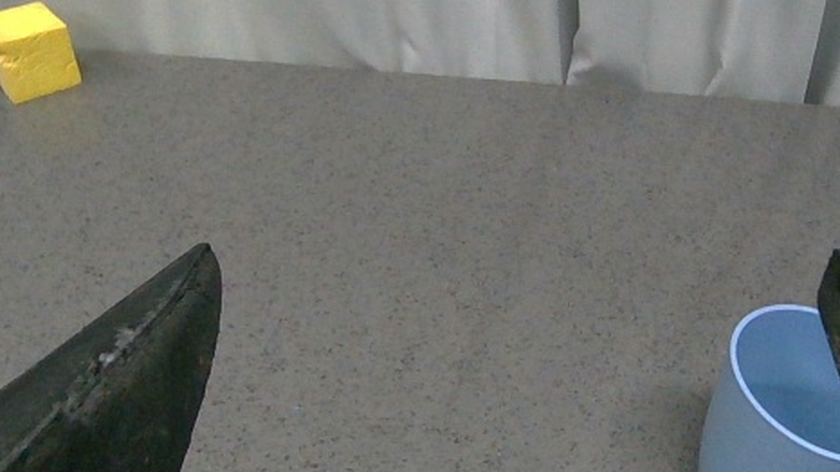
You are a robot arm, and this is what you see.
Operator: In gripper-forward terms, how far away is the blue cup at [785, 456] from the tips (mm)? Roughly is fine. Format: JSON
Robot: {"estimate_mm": 100}
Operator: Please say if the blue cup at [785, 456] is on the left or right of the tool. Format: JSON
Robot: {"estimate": "right"}
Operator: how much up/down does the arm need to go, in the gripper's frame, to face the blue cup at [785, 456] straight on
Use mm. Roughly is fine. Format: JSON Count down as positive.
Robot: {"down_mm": 174}
